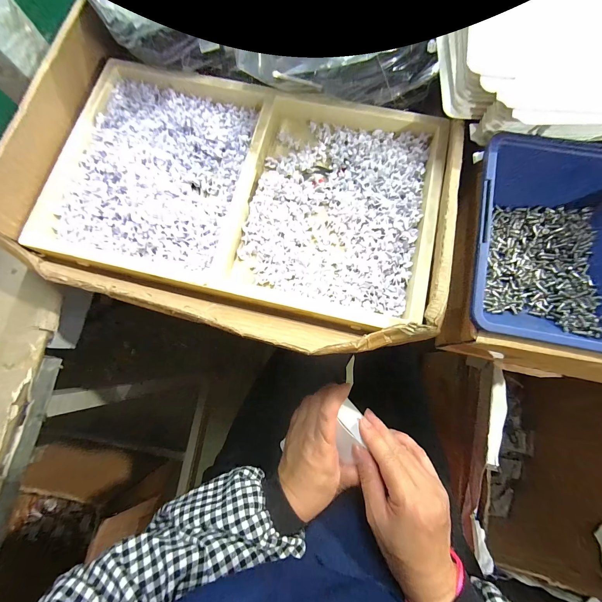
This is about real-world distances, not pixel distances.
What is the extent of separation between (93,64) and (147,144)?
0.365 feet

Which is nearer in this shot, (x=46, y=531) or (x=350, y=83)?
(x=350, y=83)

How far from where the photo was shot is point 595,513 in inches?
22.60

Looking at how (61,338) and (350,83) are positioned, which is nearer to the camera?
(350,83)

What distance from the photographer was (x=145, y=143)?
22.6cm

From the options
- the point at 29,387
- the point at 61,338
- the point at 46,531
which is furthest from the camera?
the point at 46,531

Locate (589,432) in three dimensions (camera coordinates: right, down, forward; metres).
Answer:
(0.666, 0.304, 0.618)

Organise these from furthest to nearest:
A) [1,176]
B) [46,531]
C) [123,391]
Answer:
[46,531], [123,391], [1,176]

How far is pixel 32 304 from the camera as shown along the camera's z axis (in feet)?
0.772

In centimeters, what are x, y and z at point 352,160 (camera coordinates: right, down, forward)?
(4.7, -12.8, 24.3)

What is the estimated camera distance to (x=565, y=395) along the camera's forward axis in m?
0.689

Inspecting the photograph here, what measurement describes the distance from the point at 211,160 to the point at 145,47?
0.103 m

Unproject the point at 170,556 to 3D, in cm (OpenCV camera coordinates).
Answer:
(-11.0, 21.6, 22.7)

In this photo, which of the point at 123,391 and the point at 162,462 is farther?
the point at 162,462

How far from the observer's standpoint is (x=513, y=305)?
0.690 ft

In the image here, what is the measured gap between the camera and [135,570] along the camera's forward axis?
8.77 inches

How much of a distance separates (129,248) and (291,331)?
14.9cm

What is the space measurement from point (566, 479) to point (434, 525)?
739 millimetres

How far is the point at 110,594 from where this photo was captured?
20.9cm

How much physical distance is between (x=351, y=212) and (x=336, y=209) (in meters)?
0.013

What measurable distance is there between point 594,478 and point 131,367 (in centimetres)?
132.1

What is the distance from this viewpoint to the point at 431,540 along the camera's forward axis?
21.3cm

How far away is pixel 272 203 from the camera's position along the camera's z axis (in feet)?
0.777
